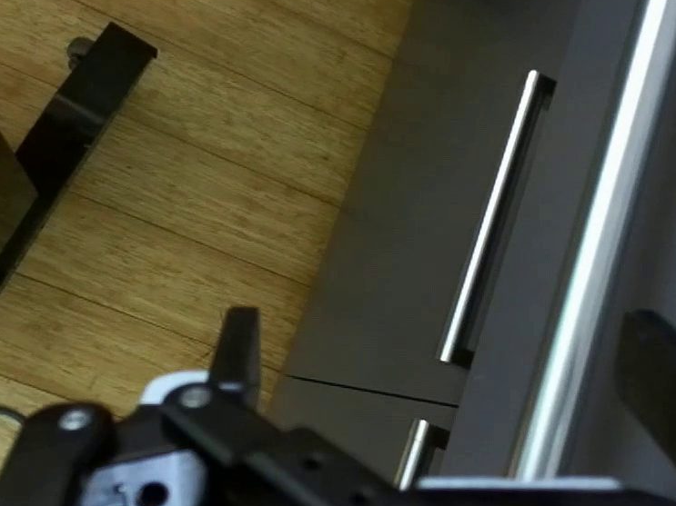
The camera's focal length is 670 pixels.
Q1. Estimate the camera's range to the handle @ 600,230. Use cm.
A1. 20 centimetres

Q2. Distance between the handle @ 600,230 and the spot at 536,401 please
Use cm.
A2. 5 centimetres

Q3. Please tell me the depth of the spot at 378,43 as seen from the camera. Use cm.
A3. 110 centimetres

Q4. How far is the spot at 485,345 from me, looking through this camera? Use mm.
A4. 293 millimetres

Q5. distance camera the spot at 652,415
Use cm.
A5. 15 centimetres

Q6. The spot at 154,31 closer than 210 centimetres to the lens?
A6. Yes

